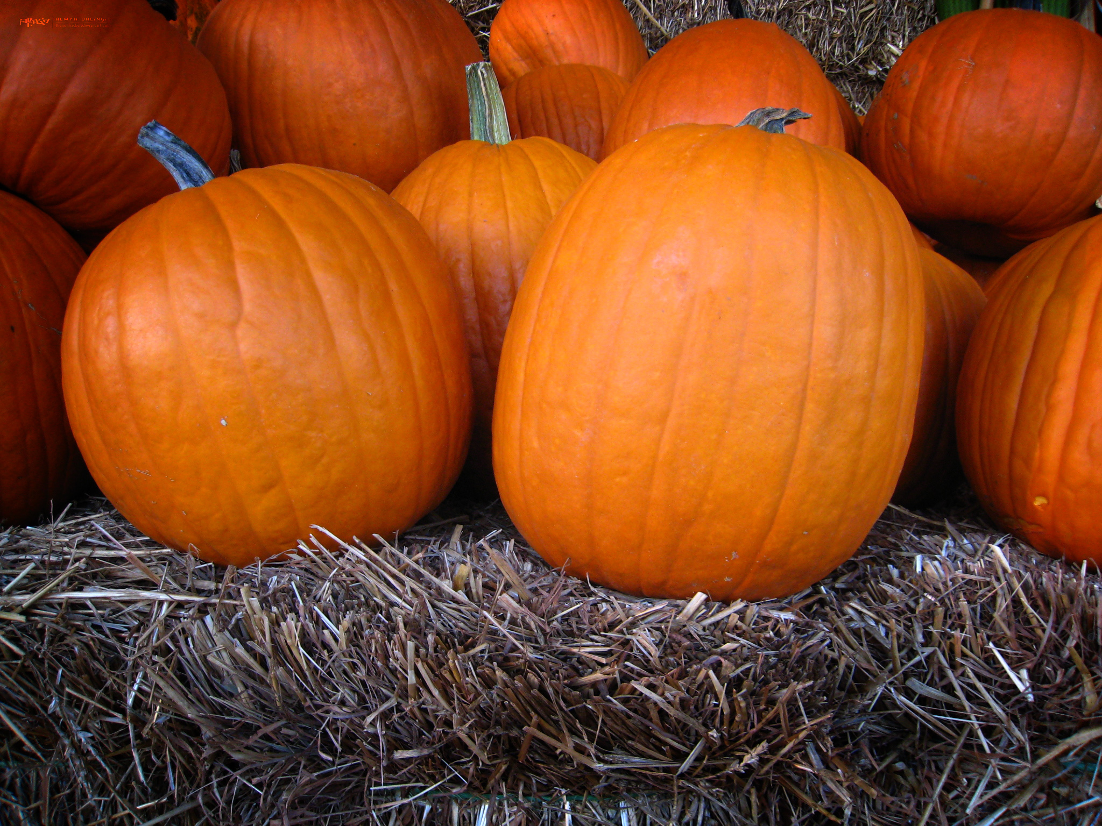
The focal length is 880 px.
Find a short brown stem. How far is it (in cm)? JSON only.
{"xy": [772, 119], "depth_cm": 66.3}
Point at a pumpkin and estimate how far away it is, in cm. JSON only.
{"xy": [712, 364], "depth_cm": 58.7}
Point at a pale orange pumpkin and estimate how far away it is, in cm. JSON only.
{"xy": [267, 365], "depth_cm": 65.4}
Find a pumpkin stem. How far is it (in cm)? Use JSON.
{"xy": [486, 106], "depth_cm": 91.5}
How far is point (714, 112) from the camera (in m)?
0.937
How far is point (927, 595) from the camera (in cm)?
65.4
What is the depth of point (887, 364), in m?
0.601
